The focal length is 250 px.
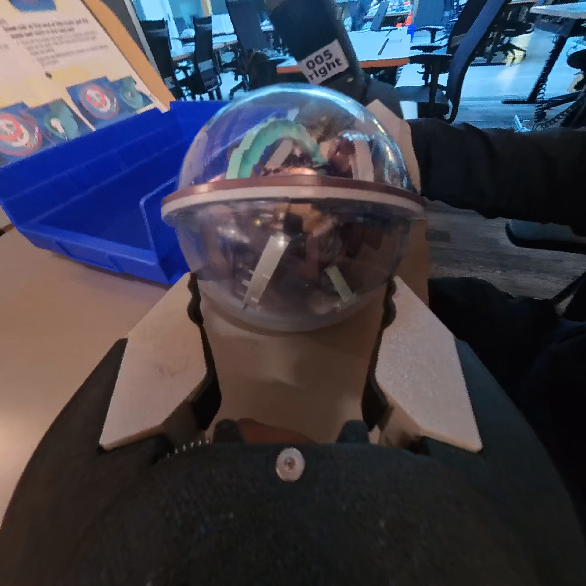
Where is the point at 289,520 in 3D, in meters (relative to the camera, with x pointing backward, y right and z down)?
(-0.043, -0.001, 0.039)

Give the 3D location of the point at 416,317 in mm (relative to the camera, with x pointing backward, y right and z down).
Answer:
(-95, 48, 9)

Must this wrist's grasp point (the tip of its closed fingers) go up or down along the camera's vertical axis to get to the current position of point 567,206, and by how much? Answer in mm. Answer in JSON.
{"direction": "up", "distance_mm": 89}

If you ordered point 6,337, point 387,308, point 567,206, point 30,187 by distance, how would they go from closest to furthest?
point 387,308, point 6,337, point 30,187, point 567,206

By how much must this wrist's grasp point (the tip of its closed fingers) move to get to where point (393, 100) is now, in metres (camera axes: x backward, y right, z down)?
(-0.042, 0.080, -0.137)

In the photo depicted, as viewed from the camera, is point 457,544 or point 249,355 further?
point 249,355

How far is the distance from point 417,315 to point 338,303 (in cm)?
3.4

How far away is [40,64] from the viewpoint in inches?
12.35

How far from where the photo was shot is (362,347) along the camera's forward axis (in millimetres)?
198

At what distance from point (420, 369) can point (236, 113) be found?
13.0 centimetres

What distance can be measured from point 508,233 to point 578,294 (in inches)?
7.57

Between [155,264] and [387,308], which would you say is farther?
[155,264]

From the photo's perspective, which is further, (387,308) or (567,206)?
(567,206)

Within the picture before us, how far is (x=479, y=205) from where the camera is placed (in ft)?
1.055

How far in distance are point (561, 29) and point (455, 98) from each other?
153.9 centimetres

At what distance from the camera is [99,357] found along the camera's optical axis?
0.213 m

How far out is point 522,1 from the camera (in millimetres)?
3859

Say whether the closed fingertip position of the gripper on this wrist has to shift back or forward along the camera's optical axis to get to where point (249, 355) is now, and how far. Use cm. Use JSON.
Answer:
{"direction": "forward", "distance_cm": 5.0}

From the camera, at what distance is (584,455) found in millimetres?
223

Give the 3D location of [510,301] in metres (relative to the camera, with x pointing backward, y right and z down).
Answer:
(-0.404, 0.357, 0.014)

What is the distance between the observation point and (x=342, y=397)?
0.572ft

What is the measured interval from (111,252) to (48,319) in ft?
0.334

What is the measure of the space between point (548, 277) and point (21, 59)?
1.801 m

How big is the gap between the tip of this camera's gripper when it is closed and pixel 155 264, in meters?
0.133

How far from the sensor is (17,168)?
259mm

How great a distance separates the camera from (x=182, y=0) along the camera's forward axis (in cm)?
498.2

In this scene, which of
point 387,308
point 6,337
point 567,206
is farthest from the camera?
point 567,206
